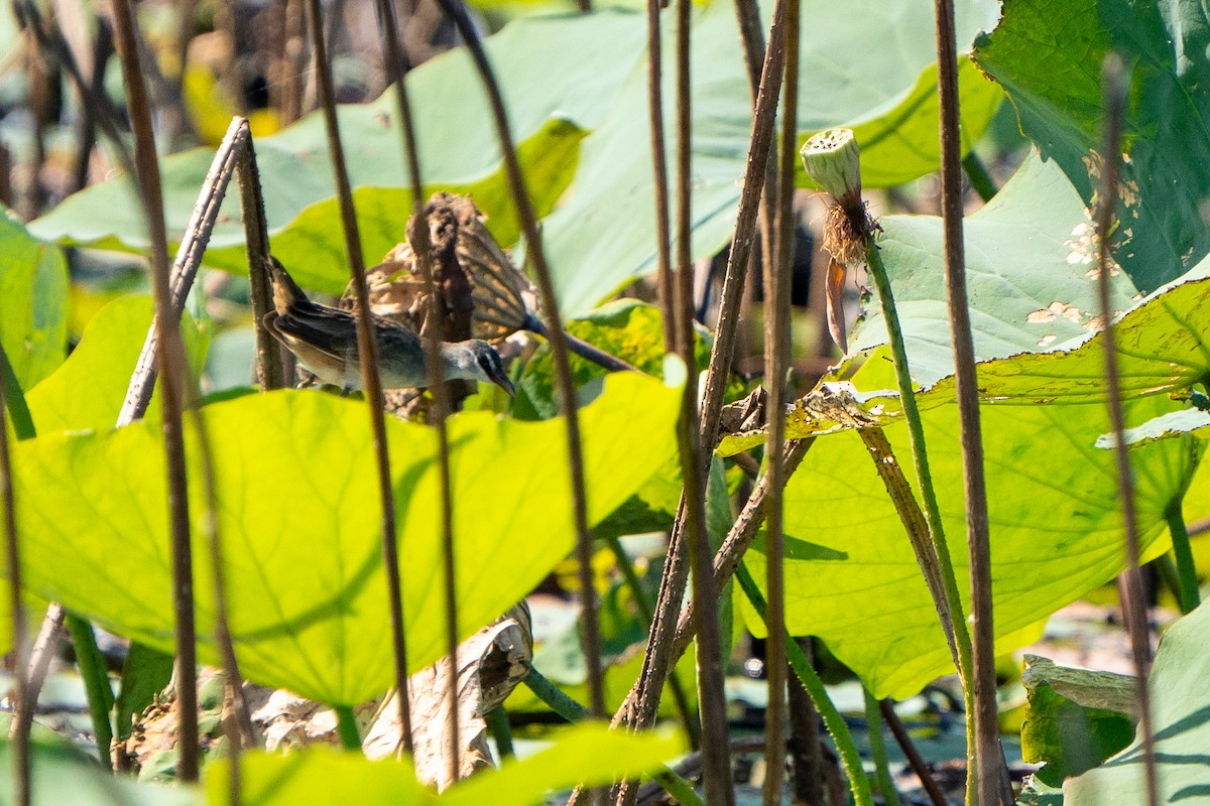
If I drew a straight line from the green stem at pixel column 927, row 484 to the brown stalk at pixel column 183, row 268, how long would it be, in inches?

22.9

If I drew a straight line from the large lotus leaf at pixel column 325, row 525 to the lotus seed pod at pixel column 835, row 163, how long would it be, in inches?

15.5

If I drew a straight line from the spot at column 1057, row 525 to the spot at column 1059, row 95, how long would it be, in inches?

14.6

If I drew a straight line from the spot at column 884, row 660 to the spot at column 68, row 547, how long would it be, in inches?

33.7

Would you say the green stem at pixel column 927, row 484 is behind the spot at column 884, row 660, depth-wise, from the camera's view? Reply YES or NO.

NO

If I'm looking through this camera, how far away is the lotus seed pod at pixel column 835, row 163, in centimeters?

122.1

